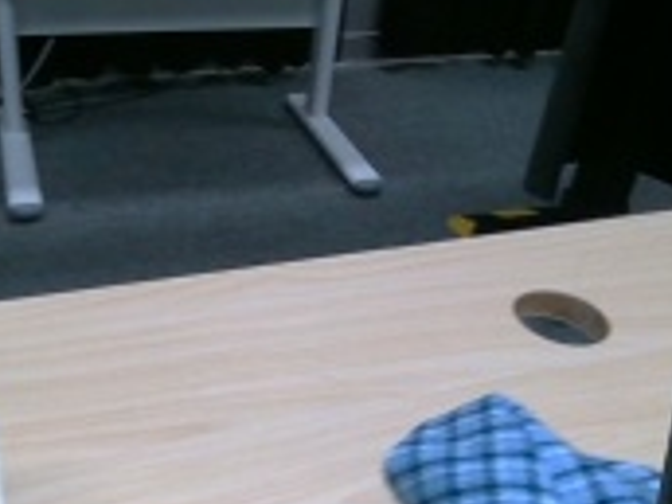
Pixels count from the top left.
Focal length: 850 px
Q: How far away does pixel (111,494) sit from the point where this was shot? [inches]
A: Approximately 12.4 inches.
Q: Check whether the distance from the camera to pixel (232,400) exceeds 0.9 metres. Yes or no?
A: no
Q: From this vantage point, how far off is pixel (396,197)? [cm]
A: It's about 192.7 centimetres away.
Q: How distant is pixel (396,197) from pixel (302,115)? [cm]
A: About 40.5 centimetres.
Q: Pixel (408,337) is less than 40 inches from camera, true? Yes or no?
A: yes
